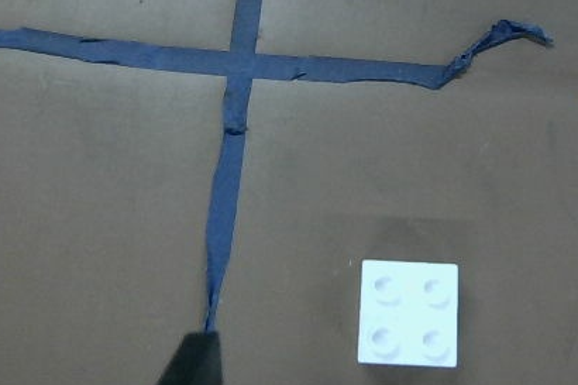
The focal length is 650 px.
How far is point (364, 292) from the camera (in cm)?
21.4
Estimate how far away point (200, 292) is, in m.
0.232
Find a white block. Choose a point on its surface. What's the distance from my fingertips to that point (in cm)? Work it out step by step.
Where the fingertips would meet: pixel (417, 350), depth ≈ 16.0 cm
White block: pixel (408, 299), depth ≈ 21.4 cm
Ahead = object depth − fingertip depth = 21.4 − 16.0 = 5.4 cm
Right of the fingertips ≈ 0.1 cm
Down from the fingertips ≈ 0.4 cm
Distance = √(ahead² + right² + down²) = √(5.4² + 0.1² + 0.4²) = 5.4 cm
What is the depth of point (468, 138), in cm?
24.8
